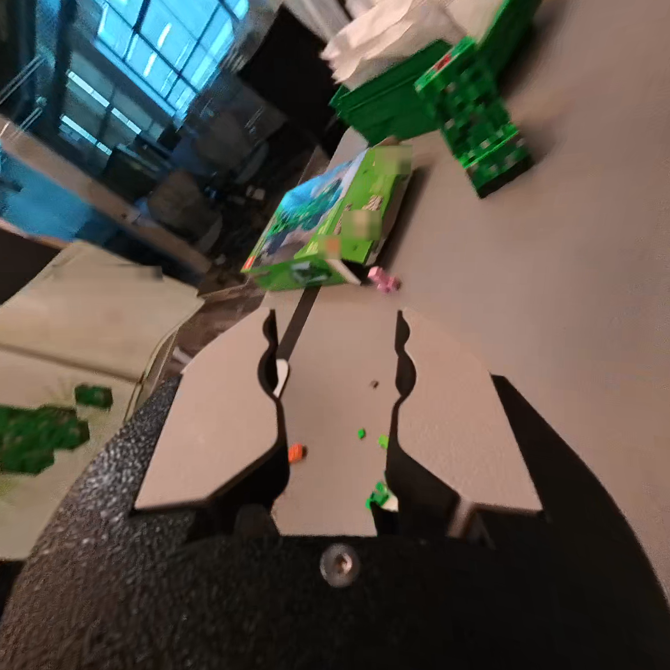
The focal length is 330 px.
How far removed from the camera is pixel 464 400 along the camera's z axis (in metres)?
0.08

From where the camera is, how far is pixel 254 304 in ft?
8.58

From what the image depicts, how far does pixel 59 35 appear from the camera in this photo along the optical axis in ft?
12.95

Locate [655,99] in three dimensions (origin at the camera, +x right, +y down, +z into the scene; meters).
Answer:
(0.322, -0.237, 0.331)

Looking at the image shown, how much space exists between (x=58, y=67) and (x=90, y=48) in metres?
0.46

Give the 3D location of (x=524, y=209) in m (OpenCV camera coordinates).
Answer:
(0.215, -0.142, 0.373)

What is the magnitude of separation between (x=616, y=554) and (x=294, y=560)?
53mm

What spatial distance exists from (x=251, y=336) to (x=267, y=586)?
0.07 meters

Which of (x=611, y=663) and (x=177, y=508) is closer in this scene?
(x=611, y=663)

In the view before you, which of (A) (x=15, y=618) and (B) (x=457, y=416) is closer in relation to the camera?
(A) (x=15, y=618)

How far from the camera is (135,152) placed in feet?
15.38

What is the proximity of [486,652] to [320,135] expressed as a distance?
4.923 ft

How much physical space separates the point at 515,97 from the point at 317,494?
60.9 cm

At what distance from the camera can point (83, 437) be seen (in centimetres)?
35.9

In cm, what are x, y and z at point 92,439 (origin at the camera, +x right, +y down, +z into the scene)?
(-26.5, 11.5, 36.3)

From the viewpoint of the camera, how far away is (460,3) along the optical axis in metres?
0.54

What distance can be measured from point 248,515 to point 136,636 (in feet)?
0.07

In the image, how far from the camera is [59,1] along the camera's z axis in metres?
3.71

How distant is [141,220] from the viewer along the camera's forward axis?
135.65 inches

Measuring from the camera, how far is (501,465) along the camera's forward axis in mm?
68
